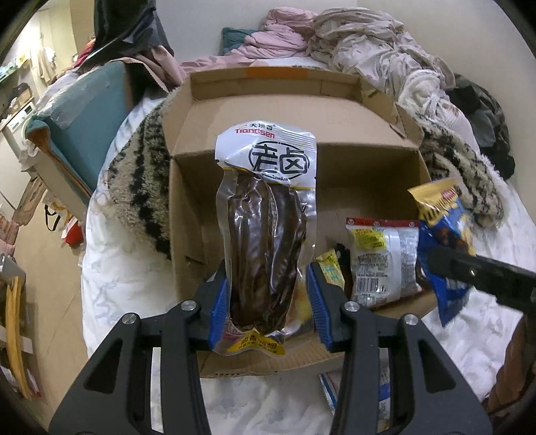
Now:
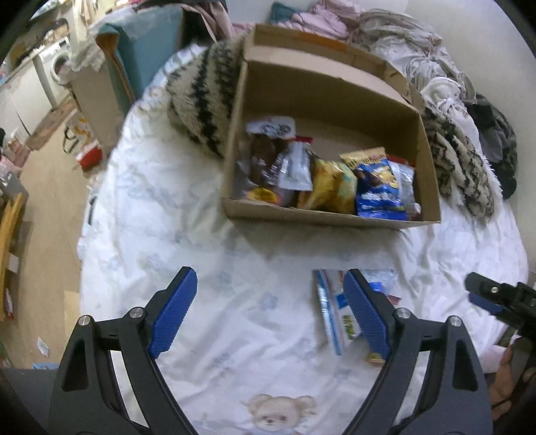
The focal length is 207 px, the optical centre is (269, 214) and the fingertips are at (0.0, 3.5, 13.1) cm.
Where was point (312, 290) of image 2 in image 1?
[318, 392]
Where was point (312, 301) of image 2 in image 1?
[319, 404]
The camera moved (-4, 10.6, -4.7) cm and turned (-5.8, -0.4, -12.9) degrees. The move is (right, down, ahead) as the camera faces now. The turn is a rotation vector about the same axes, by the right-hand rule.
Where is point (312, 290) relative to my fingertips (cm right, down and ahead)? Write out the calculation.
Same point in image 1: (318, 392)
Lens distortion: too large to triangulate
Depth: about 23.0 cm
Right of the camera: about 5.1 cm
Down from the camera: about 9.0 cm
From the fingertips = (right, down, depth) - fingertips = (5.1, 9.0, 23.0) - (0.0, 3.5, 13.1) = (5.1, 5.5, 9.9) cm
Is that point where the fingertips would close? no
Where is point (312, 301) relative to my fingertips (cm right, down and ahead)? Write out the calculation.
Same point in image 1: (319, 404)
Lens distortion: too large to triangulate
Depth: about 22.3 cm
Right of the camera: about 5.1 cm
Down from the camera: about 10.2 cm
From the fingertips = (right, down, depth) - fingertips = (5.1, 10.2, 22.3) - (0.0, 3.5, 13.1) = (5.1, 6.7, 9.2) cm
Is that point where the fingertips would close? no
